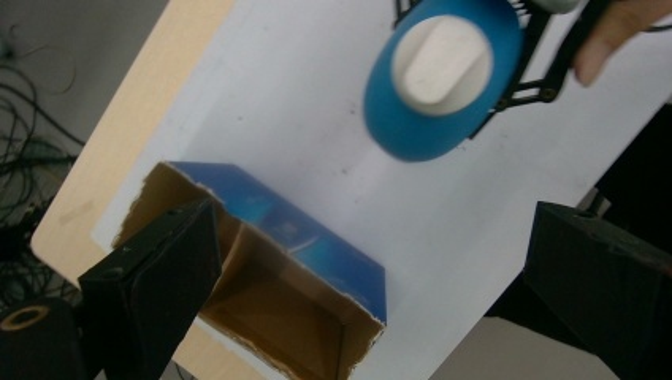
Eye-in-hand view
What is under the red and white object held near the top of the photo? The object is blue and white rather than red and white, and a white sheet is beneath it.
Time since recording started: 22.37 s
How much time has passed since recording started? 22.37 seconds have passed since recording started.
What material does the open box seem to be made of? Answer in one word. Cardboard
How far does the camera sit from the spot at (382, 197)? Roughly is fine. Roughly 45 centimetres
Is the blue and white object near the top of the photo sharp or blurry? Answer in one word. Blurry
